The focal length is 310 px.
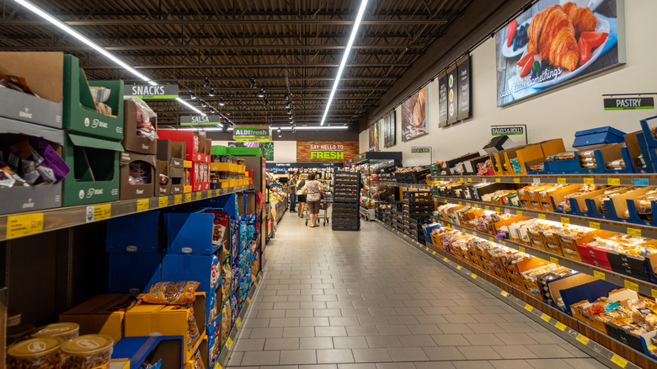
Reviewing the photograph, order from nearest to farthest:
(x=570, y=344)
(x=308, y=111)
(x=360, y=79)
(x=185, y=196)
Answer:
1. (x=185, y=196)
2. (x=570, y=344)
3. (x=360, y=79)
4. (x=308, y=111)

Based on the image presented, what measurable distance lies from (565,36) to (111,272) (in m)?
5.53

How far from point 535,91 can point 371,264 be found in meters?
3.82

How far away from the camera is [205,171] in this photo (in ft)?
7.53

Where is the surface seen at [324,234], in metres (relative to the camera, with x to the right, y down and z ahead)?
(-0.11, 1.42, 8.69)

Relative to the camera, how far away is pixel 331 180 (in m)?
19.8

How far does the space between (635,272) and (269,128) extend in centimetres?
1249

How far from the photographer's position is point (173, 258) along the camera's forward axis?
1998 mm

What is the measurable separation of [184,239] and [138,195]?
757mm

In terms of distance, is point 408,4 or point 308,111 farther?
point 308,111

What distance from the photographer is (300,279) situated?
188 inches

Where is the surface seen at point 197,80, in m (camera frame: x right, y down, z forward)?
(-5.09, -4.05, 11.95)

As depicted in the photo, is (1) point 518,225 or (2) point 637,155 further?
(1) point 518,225

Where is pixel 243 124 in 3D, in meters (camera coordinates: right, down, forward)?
(-5.93, -4.17, 21.30)

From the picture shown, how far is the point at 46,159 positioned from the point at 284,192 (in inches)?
570

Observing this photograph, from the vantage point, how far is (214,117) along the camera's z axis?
10.6 meters

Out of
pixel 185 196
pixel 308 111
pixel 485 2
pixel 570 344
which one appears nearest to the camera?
pixel 185 196

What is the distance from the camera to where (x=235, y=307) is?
9.96 feet

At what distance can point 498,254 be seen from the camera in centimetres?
406

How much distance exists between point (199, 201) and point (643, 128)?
3.83 meters

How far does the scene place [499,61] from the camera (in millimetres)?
5543

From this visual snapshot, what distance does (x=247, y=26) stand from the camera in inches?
335

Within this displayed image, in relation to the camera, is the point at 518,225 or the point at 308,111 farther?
the point at 308,111
